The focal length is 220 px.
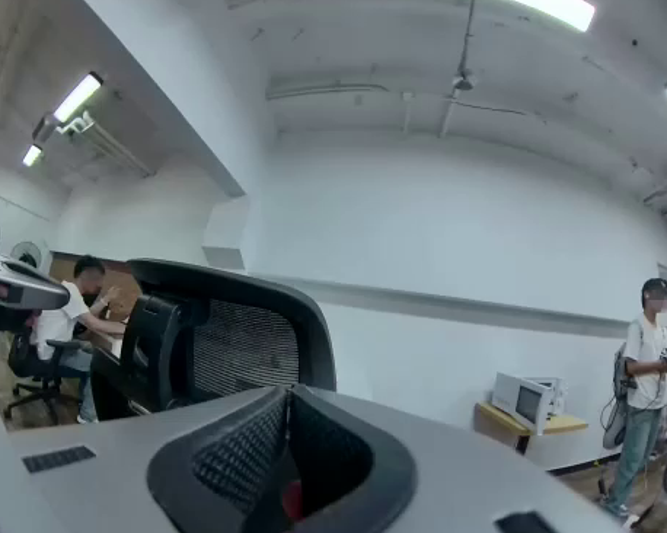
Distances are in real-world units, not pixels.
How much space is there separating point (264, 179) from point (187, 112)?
43.05 inches

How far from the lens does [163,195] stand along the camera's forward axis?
244.9cm

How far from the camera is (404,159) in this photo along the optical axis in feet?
6.679

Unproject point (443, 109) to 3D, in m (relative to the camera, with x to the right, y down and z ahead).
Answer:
(1.102, -1.503, 1.844)

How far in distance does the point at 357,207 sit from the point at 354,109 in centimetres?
107.7

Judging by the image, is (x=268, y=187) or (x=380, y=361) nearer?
(x=380, y=361)

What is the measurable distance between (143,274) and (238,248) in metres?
1.595

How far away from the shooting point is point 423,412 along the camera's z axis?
151.2cm

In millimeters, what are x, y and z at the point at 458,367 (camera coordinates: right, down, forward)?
(1021, 785, 1590)

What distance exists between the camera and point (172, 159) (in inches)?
105.58

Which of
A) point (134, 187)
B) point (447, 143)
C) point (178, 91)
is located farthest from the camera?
point (134, 187)

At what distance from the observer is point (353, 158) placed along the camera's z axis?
210.7 cm

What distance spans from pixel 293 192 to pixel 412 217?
1108 mm

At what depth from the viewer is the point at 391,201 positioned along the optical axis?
1.914m

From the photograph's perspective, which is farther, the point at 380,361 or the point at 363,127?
the point at 363,127

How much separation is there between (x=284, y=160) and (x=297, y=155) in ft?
0.500

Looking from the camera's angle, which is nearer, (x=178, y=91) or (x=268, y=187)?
(x=178, y=91)

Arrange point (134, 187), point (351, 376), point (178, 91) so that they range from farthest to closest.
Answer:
point (134, 187), point (351, 376), point (178, 91)

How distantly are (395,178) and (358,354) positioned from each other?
5.198 feet

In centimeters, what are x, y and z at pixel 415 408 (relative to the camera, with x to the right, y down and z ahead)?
(68.5, 110.0, 153.1)

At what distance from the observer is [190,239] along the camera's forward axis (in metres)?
2.150

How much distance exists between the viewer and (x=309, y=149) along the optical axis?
2.214 metres

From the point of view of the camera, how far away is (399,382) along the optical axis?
161.4cm
